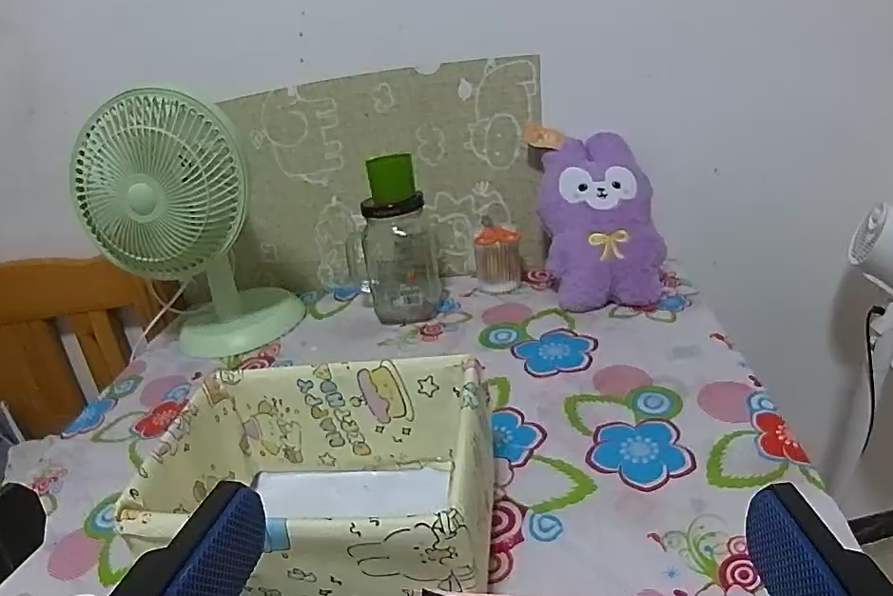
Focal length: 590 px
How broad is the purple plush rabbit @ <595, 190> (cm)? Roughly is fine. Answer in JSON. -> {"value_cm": 12}
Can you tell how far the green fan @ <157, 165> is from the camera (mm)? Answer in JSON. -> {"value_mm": 501}
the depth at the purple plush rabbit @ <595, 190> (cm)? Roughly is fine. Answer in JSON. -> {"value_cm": 65}
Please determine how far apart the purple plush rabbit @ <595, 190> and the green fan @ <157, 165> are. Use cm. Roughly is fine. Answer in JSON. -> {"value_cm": 48}
